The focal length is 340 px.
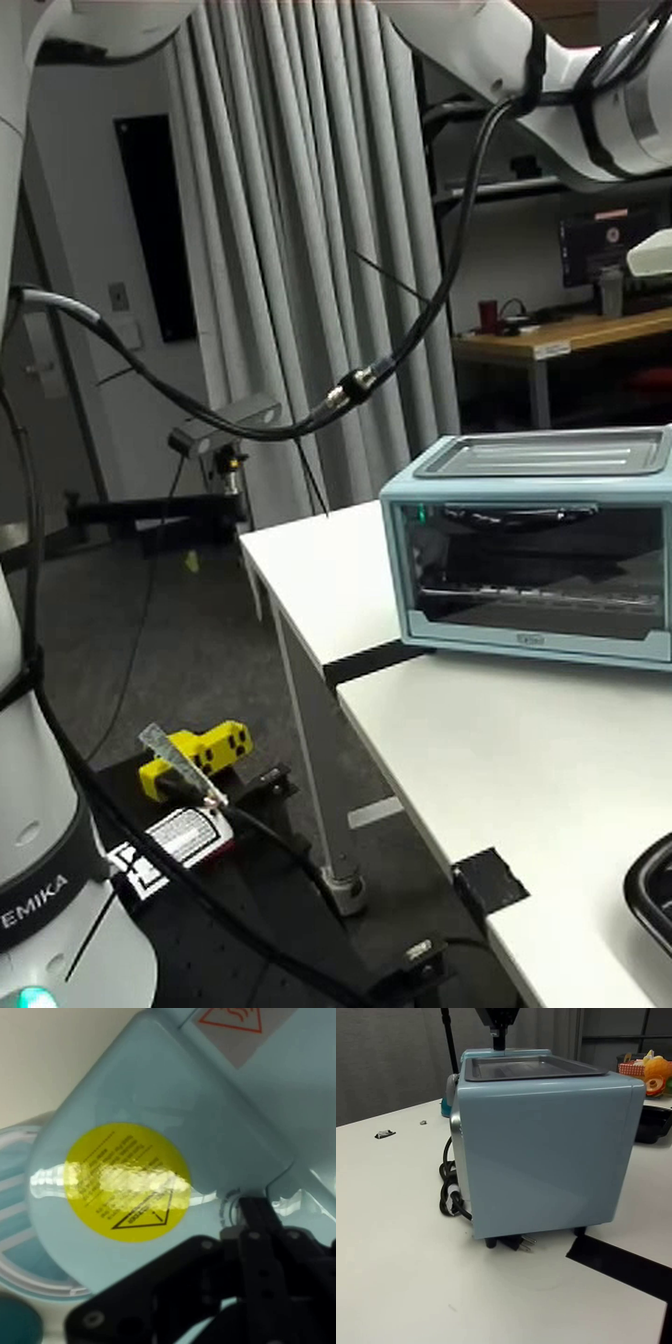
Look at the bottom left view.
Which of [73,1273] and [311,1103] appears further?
[73,1273]

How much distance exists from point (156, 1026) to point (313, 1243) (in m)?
0.108

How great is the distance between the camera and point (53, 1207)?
0.186 metres

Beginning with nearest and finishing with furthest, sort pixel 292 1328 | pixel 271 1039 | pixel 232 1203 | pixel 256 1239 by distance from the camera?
pixel 292 1328 < pixel 256 1239 < pixel 271 1039 < pixel 232 1203

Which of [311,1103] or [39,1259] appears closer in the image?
[311,1103]

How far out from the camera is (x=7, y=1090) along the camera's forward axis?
0.374 meters

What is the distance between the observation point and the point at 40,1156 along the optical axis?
0.576 feet

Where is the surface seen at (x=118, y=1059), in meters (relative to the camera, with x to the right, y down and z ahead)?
(-0.022, -0.051, 0.153)

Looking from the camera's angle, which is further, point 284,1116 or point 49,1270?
point 49,1270

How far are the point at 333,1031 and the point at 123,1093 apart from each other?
0.096m

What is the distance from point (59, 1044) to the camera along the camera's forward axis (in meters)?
0.352

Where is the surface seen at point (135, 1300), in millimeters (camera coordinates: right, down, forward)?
(-9, 34, 94)

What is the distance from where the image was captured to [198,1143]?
0.162 m

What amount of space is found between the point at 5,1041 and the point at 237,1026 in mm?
294

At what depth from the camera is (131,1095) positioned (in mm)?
157

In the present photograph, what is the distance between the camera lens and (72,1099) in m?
0.163

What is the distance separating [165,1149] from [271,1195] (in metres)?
0.058

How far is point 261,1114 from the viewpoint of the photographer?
0.522 feet

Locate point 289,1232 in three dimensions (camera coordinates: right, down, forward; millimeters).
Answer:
(46, 21, 127)

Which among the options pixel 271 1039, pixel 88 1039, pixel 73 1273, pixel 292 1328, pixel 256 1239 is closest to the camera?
pixel 292 1328

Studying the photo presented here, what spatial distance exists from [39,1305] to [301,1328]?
0.479 m

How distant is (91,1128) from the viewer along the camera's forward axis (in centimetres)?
16.5
